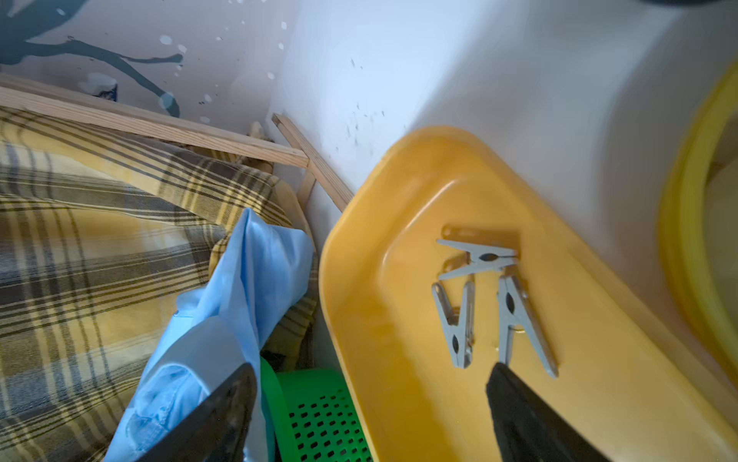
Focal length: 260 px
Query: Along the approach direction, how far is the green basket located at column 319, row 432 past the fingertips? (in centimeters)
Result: 6 cm forward.
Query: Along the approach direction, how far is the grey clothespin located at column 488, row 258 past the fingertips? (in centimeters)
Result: 9 cm forward.
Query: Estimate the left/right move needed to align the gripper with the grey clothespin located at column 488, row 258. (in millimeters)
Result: For the grey clothespin located at column 488, row 258: 78 mm to the right.
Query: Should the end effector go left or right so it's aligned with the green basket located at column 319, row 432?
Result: Left, that's it.
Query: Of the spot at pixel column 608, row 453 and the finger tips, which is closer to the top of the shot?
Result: The finger tips are closer to the top edge than the spot at pixel column 608, row 453.
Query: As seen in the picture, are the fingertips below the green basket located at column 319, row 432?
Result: No.
